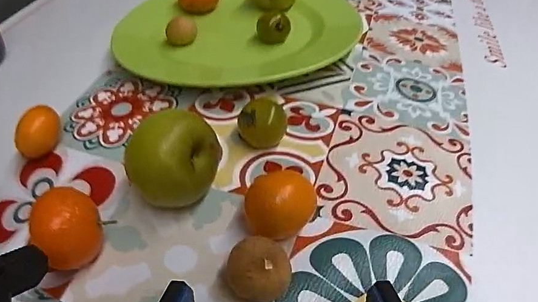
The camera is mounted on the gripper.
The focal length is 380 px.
- the small brown fruit seen at (259, 267) real width: 0.027 metres
- the small brown fruit seen at (259, 267) depth from viewpoint: 0.147 metres
